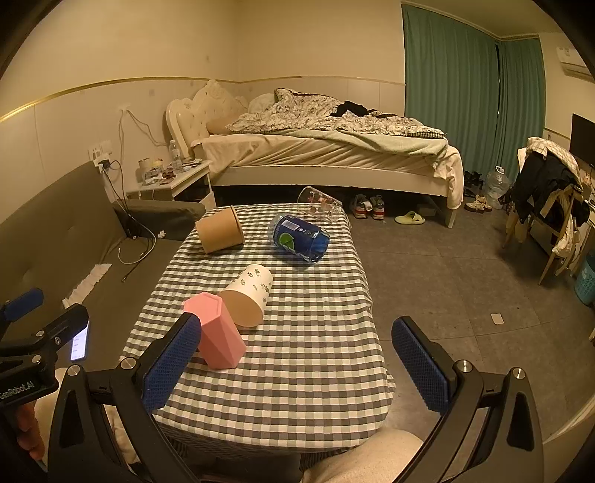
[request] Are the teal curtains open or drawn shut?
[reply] Drawn shut
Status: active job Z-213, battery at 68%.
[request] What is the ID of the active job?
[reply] Z-213
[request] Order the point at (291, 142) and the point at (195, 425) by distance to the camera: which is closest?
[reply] The point at (195, 425).
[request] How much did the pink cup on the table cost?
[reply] I can't tell what the pink cup cost from this photo.
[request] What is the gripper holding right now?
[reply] The gripper isn't holding anything; its jaws are open and empty.
